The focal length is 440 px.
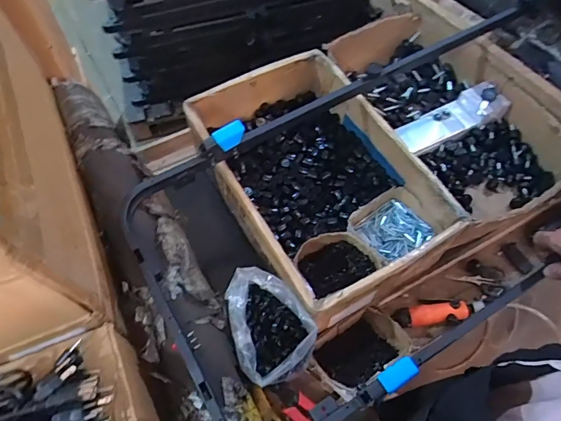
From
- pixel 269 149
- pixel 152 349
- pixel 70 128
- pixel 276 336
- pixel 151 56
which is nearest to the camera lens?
pixel 152 349

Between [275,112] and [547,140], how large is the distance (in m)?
0.597

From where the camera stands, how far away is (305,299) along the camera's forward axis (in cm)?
71.1

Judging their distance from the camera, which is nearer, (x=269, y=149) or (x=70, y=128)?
(x=70, y=128)

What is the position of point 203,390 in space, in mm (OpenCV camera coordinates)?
(-107, 251, 610)

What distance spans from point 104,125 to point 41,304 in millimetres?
471

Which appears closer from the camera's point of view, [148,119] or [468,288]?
[468,288]

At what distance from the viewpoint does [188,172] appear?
2.547ft

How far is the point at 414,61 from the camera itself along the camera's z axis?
875 mm

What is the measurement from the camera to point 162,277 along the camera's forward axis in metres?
0.701

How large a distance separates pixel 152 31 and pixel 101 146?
3.079 feet

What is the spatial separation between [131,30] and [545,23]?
4.302ft

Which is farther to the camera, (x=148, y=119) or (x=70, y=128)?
(x=148, y=119)

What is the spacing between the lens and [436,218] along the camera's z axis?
86.5cm

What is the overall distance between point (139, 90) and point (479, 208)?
1420 millimetres

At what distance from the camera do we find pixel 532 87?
0.923 metres

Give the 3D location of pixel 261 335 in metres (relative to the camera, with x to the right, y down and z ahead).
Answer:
(-0.032, 0.215, 0.753)

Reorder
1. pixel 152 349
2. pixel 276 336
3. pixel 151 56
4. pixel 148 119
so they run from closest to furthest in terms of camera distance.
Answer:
pixel 152 349 → pixel 276 336 → pixel 151 56 → pixel 148 119

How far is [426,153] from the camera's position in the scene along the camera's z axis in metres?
0.972

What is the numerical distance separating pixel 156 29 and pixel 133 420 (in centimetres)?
144.8

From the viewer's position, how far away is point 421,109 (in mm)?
1090

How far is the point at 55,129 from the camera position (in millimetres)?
813

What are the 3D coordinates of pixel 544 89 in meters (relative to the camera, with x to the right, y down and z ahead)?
(0.550, -0.252, 0.912)
